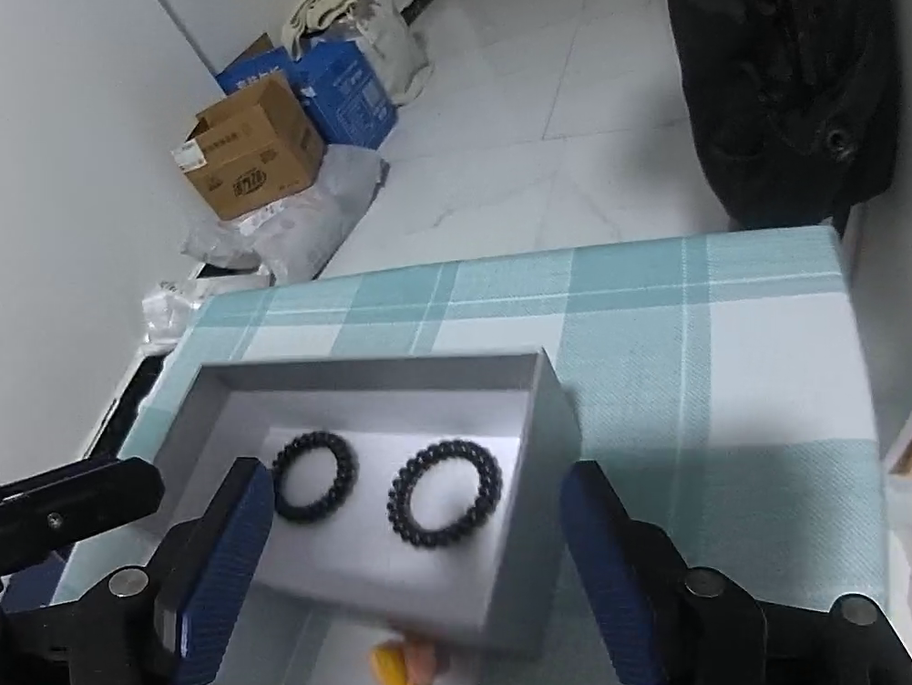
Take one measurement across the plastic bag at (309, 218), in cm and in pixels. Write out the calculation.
Actual size ≈ 40.3 cm
Edge pixels: (225, 266), (380, 178)
Apparent size = √((380 − 225)² + (266 − 178)²) = 178 px
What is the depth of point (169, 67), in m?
1.153
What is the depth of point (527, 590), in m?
0.163
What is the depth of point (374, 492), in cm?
25.2
